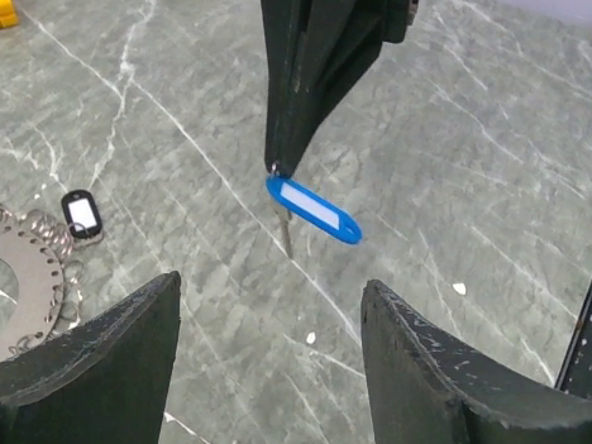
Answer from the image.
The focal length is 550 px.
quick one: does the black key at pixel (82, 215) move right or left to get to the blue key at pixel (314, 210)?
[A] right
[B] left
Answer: A
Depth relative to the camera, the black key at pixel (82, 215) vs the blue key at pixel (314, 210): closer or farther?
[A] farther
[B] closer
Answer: A
